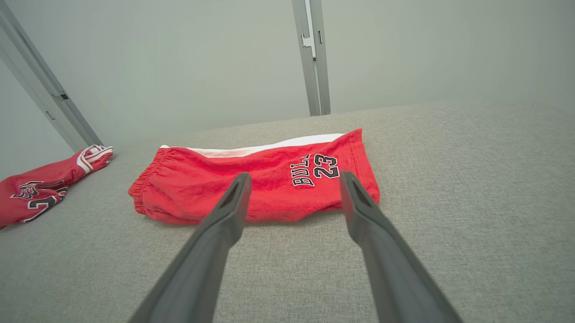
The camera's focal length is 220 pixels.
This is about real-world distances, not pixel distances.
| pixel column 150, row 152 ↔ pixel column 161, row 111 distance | 0.469 m. |
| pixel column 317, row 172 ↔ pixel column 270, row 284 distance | 0.138 m. |
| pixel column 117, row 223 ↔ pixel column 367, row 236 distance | 0.363 m. |
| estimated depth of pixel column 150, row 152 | 0.487 m. |
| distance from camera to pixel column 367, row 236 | 0.077 m. |
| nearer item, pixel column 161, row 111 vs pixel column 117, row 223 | Pixel column 117, row 223. |
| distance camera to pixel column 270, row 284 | 0.203 m. |
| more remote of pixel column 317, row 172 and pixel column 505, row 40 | Pixel column 505, row 40. |
